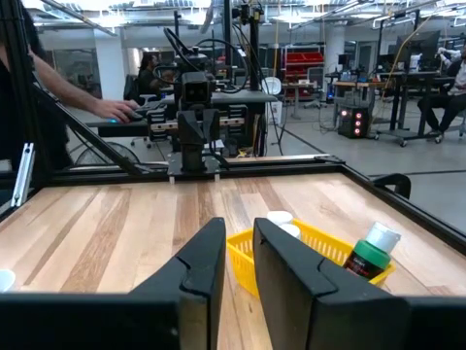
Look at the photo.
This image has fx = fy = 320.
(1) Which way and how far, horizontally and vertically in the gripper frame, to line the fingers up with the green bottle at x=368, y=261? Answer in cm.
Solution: 14.3 centimetres to the right / 12.8 centimetres down
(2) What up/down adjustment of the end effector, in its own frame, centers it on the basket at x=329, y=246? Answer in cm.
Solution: 15.4 centimetres down
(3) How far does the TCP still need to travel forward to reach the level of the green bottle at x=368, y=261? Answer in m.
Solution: 0.161 metres
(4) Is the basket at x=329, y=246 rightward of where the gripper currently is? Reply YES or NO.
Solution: YES
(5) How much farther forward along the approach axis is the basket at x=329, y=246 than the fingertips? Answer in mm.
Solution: 226 millimetres
